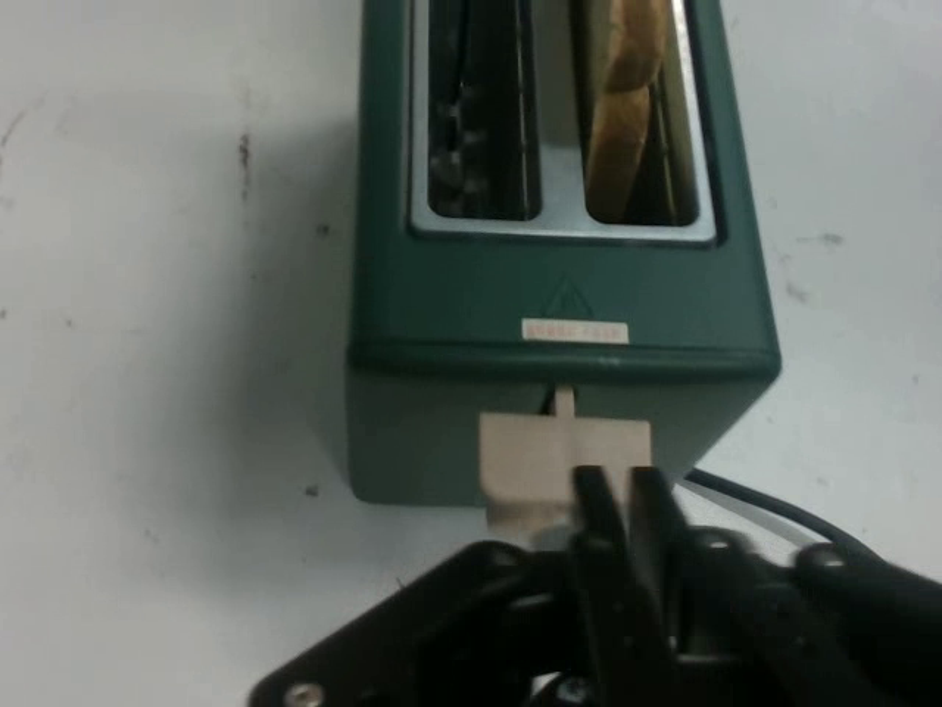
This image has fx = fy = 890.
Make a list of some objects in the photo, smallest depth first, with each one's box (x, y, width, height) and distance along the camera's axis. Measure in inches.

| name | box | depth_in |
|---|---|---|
| green toaster | [346, 0, 434, 505] | 10.2 |
| bread slice | [574, 0, 97, 222] | 10.2 |

